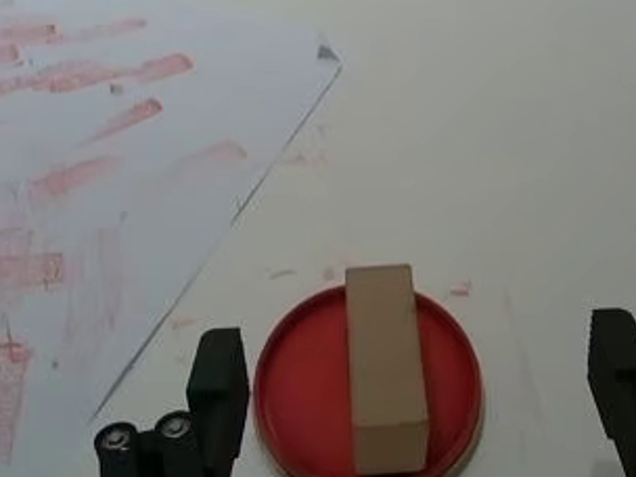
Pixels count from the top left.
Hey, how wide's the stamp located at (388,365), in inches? 0.8 inches
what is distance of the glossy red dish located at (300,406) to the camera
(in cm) 24.2 centimetres
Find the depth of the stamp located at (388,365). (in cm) 22.3 centimetres
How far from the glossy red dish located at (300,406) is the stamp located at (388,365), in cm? 3.7 centimetres
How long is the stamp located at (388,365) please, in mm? 57 millimetres
